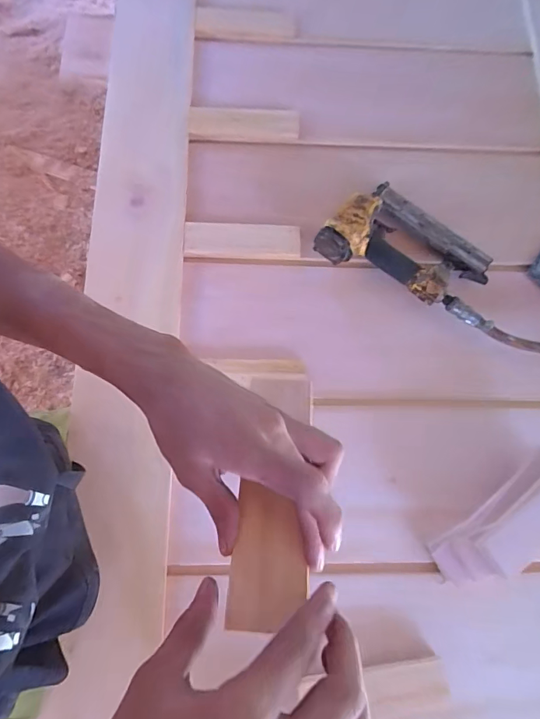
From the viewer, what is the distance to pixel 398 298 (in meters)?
0.639

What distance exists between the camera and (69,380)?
1412 mm

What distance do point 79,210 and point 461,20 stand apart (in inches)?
48.86

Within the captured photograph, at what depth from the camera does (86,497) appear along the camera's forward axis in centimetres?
56.6

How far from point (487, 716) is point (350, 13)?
49.13 inches

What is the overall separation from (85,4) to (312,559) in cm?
226.0

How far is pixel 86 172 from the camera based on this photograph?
5.058ft

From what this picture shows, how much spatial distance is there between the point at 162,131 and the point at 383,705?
2.860 ft

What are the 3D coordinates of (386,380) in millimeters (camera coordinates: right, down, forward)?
(167, 30, 618)

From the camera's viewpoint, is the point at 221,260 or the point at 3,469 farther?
the point at 221,260

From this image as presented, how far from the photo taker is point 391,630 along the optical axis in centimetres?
53.3

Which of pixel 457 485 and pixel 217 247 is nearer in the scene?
pixel 457 485

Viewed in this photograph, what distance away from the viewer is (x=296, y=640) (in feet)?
0.685

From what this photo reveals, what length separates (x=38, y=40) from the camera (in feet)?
5.409

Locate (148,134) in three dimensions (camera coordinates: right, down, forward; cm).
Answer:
(-20.4, -37.7, 71.6)

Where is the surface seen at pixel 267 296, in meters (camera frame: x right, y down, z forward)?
(-0.004, -0.094, 0.642)

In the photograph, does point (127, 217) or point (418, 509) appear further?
point (127, 217)

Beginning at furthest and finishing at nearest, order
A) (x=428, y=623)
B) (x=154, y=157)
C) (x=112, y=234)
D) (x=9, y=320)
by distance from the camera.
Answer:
1. (x=154, y=157)
2. (x=112, y=234)
3. (x=428, y=623)
4. (x=9, y=320)

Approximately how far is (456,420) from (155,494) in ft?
1.403

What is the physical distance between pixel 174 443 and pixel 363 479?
0.377 metres

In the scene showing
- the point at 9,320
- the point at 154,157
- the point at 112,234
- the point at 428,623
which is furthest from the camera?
the point at 154,157

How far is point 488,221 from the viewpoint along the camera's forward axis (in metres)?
0.736

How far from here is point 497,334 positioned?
618 mm
